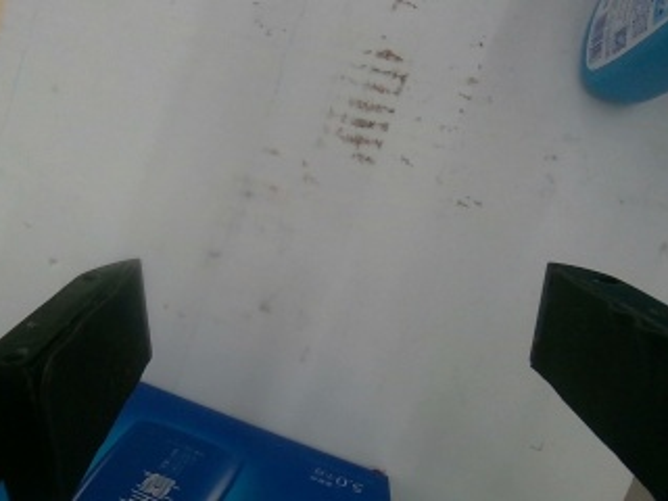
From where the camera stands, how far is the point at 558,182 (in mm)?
293

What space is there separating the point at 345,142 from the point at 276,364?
0.153 meters

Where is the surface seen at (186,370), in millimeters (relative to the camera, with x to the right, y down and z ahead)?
(-102, 83, 306)

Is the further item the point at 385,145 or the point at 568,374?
the point at 385,145

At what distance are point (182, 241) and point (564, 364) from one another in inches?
10.25

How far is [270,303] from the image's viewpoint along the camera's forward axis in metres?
0.301

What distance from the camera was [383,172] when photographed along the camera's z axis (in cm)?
29.5

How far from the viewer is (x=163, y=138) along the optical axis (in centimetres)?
29.8

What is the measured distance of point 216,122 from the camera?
0.296m

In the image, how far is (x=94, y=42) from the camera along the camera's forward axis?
0.295m

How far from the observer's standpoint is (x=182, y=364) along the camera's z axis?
12.02 inches

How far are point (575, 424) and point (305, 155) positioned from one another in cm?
24.4

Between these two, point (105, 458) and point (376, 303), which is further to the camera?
point (376, 303)

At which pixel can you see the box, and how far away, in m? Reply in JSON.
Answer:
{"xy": [209, 462], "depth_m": 0.248}

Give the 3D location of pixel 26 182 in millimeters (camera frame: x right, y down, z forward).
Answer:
(-218, -48, 302)

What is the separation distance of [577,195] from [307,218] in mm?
168

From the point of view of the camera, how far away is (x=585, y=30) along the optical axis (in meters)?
0.288

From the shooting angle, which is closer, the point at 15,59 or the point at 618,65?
the point at 618,65
